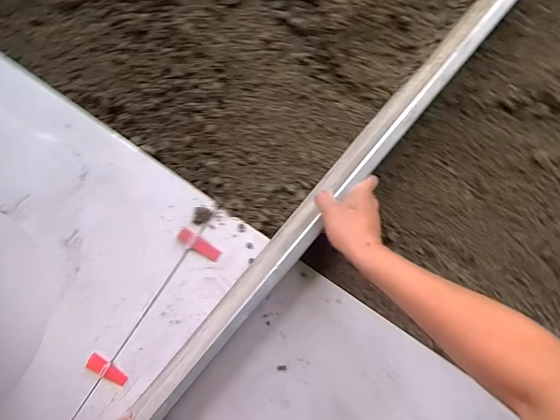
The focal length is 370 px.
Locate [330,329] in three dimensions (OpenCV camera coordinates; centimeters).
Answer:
(8.1, 19.3, 59.6)

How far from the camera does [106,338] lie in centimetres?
58.6

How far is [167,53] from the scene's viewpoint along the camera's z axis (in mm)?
580

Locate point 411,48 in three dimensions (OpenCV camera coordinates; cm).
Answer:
(21.1, -26.1, 59.8)

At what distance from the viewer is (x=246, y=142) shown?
59.6cm

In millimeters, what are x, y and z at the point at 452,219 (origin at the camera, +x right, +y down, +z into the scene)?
(279, 16, 602)

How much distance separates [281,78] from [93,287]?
454 millimetres

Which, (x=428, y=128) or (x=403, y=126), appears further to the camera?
(x=428, y=128)

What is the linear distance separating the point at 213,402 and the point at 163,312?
0.17 m

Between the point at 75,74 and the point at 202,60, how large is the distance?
22.4cm

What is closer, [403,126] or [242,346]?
[403,126]

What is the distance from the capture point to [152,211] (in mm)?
595

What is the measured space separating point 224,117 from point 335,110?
0.587 feet

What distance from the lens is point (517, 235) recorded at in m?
0.60

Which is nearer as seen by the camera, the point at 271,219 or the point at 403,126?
the point at 403,126

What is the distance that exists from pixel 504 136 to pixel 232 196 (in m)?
0.45

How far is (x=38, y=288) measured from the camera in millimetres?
1165

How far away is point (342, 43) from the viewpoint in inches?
22.66

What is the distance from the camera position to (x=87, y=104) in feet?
1.98

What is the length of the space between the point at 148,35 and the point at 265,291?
444mm

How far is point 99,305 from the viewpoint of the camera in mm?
598
